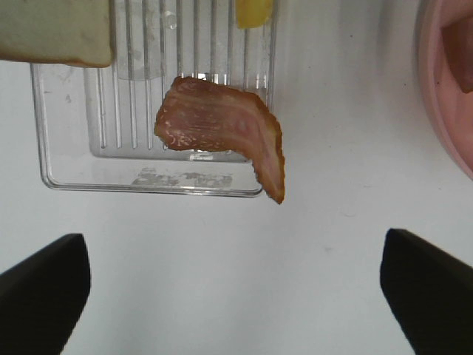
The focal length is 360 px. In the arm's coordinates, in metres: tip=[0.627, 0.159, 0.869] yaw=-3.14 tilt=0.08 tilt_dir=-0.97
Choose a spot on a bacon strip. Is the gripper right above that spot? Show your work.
Bacon strip: pixel (222, 129)
Where the gripper would land: (240, 153)
Error right in the image ≈ -0.012 m
Error up in the image ≈ 0.014 m
Image right, in the arm's axes = (cos(yaw), sin(yaw)) = (cos(-3.14), sin(-3.14)) = (-1.000, -0.002)
Image up, in the arm's axes = (-sin(yaw), cos(yaw)) = (0.002, -1.000)
Move = error right × image right + error up × image up = -0.012 × (-1.000, -0.002) + 0.014 × (0.002, -1.000) = (0.012, -0.014) m
Target = tip + move = (0.627, 0.159) + (0.012, -0.014) = (0.639, 0.145) m
Length of the move = √(0.012² + (-0.014)²) = 0.018 m
Lined up (within 0.02 m)? 0.018 < 0.02, so yes
